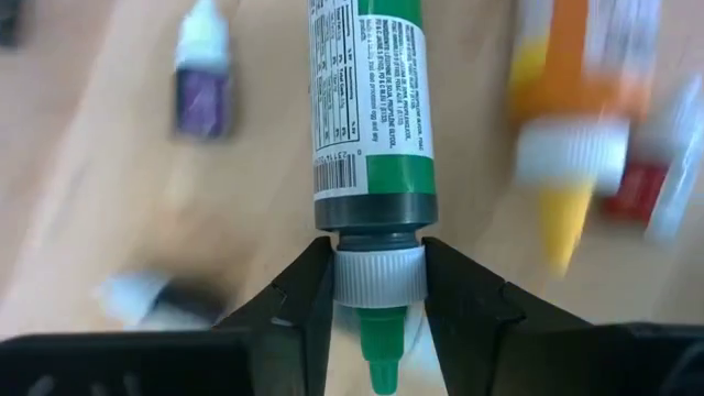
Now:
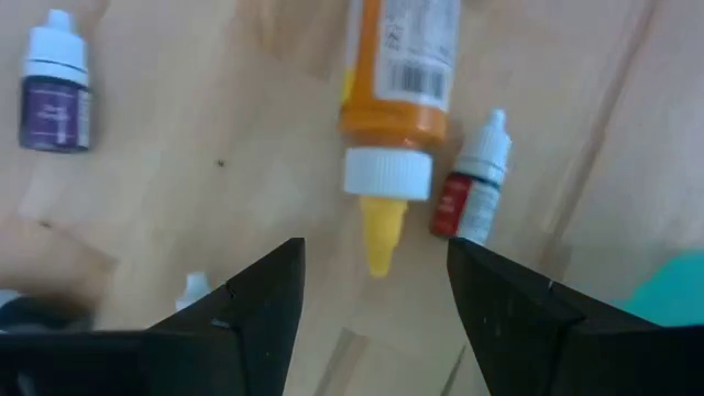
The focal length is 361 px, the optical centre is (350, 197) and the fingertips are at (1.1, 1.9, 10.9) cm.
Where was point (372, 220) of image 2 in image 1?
[553, 206]
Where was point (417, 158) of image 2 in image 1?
[611, 137]
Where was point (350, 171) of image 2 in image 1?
[528, 152]
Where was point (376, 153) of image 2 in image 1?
[567, 133]
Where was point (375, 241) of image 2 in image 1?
[557, 228]
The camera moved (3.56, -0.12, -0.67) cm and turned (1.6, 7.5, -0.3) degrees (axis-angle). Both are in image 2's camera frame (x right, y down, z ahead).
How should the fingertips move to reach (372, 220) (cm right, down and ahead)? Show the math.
In image 1: (553, 206)
Lens distortion: small
Corrected for the turn = (553, 206) rotated by (-1.6, -7.5, 0.3) degrees = (495, 216)
Shift in x = 495 - 372 = 123 px
Pixels from centre = 495 - 350 = 145 px
Depth = (focal length · move right - pixels from centre · move ahead) / shift = (361 · 3.56 - 145 · (-0.67)) / 123 = (1285.16 - (-97.15)) / 123 = 1382.31 / 123 = 11.2 cm
Right of the camera = (x - centre x) · depth / focal length = (372 - 350) · 11.2 / 361 = 0.7 cm
Down from the camera = (y - centre y) · depth / focal length = (220 - 197) · 11.2 / 361 = 0.7 cm
From the fingertips = (right, down, depth) - fingertips = (0.7, 0.7, 11.2) - (1.1, 1.9, 10.9) = (-0.4, -1.2, 0.3) cm
Between the fingers? maybe
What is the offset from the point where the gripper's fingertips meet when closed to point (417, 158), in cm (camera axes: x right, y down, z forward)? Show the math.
In image 1: (611, 137)
Lens distortion: small
Corrected for the turn = (611, 137) rotated by (-1.6, -7.5, 0.3) degrees = (544, 153)
Shift in x = 544 - 417 = 127 px
Pixels from centre = 544 - 350 = 194 px
Depth = (focal length · move right - pixels from centre · move ahead) / shift = (361 · 3.56 - 194 · (-0.67)) / 127 = (1285.16 - (-129.98)) / 127 = 1415.14 / 127 = 11.1 cm
Right of the camera = (x - centre x) · depth / focal length = (417 - 350) · 11.1 / 361 = 2.1 cm
Down from the camera = (y - centre y) · depth / focal length = (158 - 197) · 11.1 / 361 = -1.2 cm
From the fingertips = (right, down, depth) - fingertips = (2.1, -1.2, 11.1) - (1.1, 1.9, 10.9) = (1.0, -3.1, 0.2) cm
Between the fingers? no
